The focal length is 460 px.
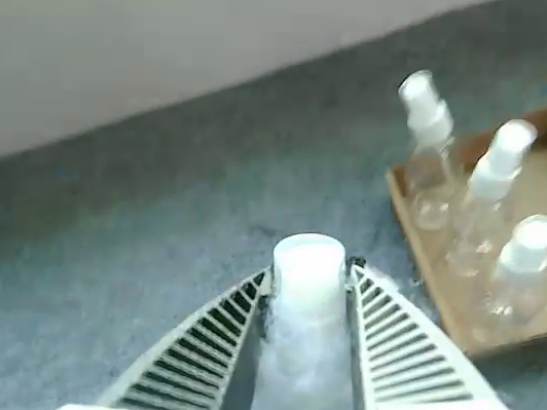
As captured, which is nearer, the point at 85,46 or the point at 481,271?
the point at 481,271

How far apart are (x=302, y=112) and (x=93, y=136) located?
25.4 centimetres

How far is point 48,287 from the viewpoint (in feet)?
1.56

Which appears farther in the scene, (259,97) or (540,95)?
(259,97)

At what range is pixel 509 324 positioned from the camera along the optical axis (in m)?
0.29

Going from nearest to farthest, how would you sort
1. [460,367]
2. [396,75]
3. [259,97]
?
[460,367] < [396,75] < [259,97]

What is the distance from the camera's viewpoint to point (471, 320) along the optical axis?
13.47 inches

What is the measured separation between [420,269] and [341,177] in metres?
0.11

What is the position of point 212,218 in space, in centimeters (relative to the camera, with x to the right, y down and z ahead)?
(-6.0, 1.3, 45.5)

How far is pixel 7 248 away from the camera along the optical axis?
515 mm

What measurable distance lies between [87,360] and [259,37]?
35.0 cm

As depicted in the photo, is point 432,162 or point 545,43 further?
point 545,43

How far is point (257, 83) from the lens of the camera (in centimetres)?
51.4

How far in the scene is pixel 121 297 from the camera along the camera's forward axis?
445 mm

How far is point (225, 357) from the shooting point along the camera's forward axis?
0.10m

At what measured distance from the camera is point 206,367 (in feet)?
0.32

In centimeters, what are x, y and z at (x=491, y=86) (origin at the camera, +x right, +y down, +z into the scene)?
(20.1, -10.9, 42.4)

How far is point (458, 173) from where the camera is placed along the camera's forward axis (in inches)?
13.12

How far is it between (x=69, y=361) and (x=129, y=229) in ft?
0.44

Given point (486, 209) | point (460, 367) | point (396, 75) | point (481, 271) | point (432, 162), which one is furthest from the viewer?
point (396, 75)

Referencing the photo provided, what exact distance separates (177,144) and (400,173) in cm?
25.0

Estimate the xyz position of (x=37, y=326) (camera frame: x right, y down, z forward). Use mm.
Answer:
(-228, 117, 458)

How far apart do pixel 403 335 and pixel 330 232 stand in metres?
0.31
